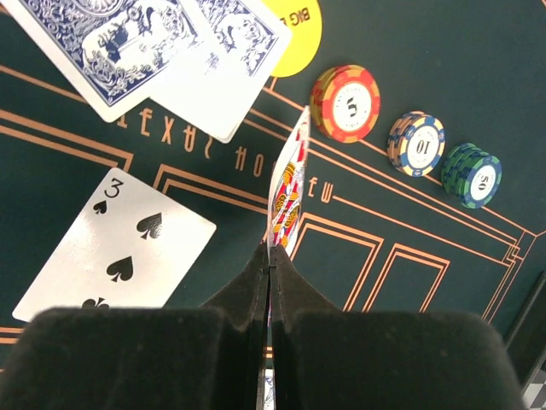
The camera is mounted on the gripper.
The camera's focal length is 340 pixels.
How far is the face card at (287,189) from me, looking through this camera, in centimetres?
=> Looks like 14.5 cm.
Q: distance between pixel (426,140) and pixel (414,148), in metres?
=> Estimated: 0.011 m.
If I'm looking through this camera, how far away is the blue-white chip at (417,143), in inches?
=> It's 8.6 in away.
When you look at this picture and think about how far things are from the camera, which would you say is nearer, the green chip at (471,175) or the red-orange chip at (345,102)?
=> That's the red-orange chip.
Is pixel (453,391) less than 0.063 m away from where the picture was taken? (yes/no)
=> Yes
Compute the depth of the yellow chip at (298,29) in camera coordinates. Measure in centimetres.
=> I'd say 17.0 cm.
